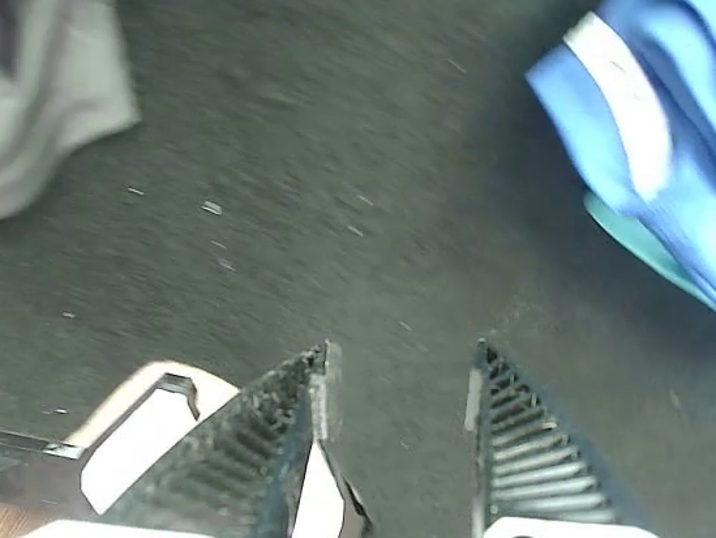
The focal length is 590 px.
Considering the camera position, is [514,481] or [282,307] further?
[282,307]

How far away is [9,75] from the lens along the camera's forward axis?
7.87 inches

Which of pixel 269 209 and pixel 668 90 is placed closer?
pixel 668 90

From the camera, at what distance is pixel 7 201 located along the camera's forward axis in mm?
216

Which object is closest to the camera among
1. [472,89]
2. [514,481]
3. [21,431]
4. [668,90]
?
[514,481]

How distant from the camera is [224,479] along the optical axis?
9.2 cm

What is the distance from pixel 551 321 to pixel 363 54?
0.12m

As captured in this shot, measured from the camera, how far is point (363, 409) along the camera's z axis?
0.831 ft

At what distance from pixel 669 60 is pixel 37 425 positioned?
0.28 meters

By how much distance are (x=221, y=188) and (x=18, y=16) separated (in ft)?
0.27

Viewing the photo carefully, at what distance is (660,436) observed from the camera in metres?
0.26

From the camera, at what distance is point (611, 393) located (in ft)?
0.82

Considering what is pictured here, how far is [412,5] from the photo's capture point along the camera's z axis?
190 millimetres

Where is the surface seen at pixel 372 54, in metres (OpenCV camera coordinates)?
(0.005, -0.071, 0.196)

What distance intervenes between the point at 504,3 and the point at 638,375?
0.512 feet

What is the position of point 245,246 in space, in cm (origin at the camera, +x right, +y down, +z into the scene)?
(-4.3, -0.9, 22.4)

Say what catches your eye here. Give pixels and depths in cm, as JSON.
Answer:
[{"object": "blue shirt", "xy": [676, 161], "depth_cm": 16.7}, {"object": "grey shirt", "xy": [24, 95], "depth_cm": 20.2}]

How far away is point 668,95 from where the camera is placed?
0.532ft
